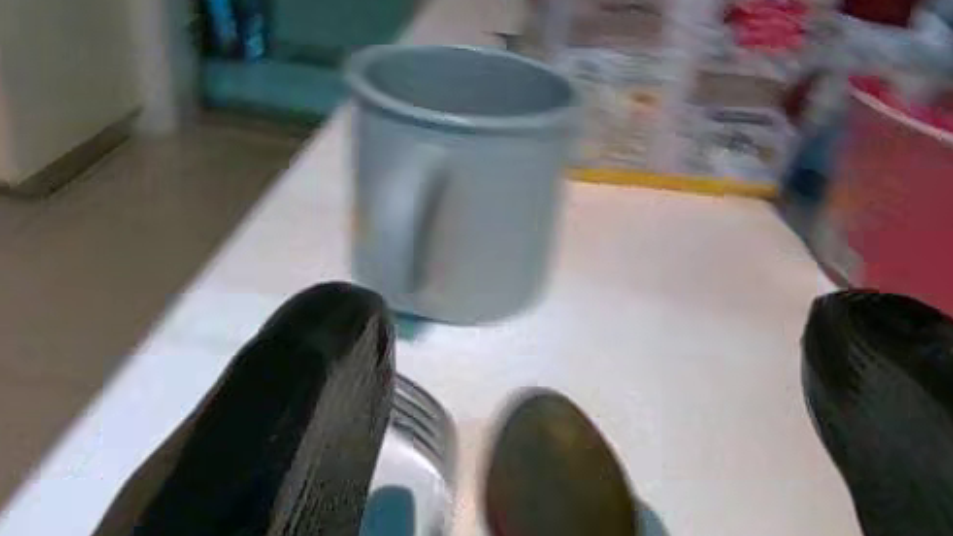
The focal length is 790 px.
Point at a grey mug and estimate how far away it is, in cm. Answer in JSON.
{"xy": [451, 175], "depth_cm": 24.3}
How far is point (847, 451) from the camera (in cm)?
9.2
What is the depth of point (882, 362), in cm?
8.2
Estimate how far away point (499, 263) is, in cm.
26.9
